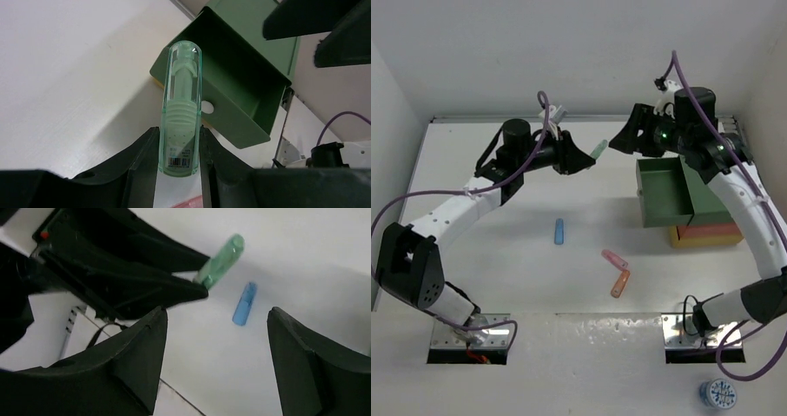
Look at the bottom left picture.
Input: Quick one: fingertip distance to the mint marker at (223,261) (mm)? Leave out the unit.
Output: 64
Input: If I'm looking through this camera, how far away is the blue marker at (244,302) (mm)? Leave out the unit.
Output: 510
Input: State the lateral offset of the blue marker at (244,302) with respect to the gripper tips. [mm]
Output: right: 48
